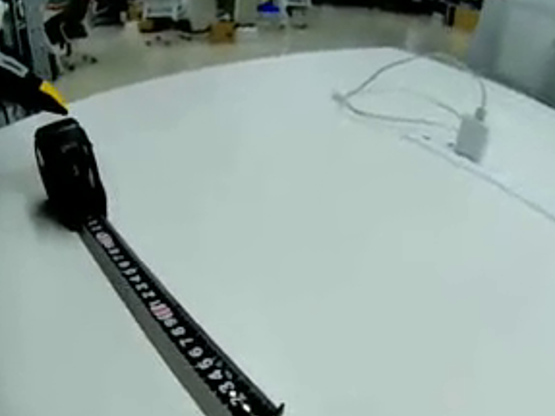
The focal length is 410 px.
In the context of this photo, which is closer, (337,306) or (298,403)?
(298,403)

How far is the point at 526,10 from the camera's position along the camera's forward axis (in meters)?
0.876

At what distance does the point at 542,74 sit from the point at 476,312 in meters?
0.935

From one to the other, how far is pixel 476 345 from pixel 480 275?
0.068 metres

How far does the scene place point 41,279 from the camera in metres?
0.257

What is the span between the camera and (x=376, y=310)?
0.248 metres

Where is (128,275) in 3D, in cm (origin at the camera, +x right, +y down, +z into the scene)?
(-9.9, 4.4, 25.6)

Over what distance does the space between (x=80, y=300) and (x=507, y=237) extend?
0.341 meters

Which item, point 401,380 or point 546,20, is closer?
point 401,380

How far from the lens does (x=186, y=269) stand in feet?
0.888

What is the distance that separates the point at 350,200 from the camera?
0.346 m

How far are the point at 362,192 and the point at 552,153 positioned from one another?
33.6cm

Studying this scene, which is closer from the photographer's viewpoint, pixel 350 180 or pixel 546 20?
pixel 350 180

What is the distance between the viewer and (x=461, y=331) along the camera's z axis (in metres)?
0.234

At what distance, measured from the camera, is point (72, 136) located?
1.046ft

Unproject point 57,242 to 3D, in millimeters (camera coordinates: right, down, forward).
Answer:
(-174, 24, 290)

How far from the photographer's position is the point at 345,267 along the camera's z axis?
0.279 metres
